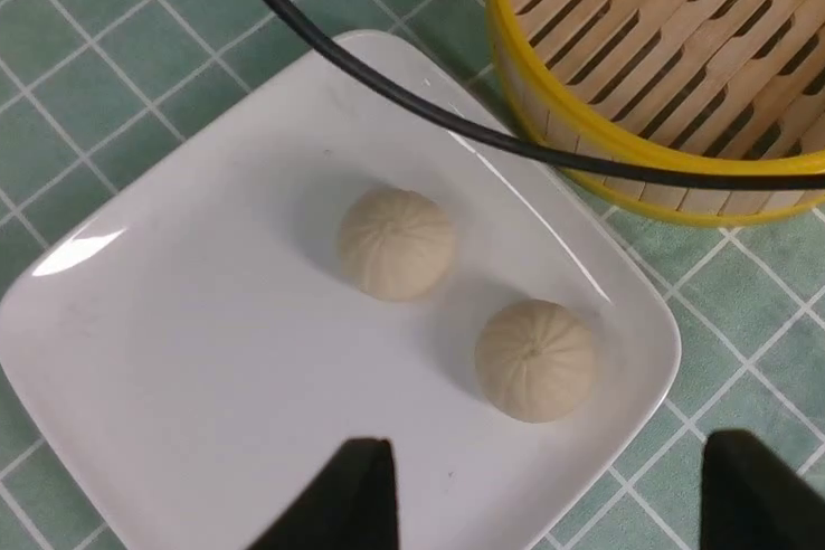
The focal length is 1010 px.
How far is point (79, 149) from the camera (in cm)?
50.0
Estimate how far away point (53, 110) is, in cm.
50.7
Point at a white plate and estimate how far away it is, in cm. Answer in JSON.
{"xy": [202, 362], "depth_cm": 46.4}
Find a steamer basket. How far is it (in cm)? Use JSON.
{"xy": [730, 41], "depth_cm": 49.1}
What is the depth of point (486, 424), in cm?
45.4
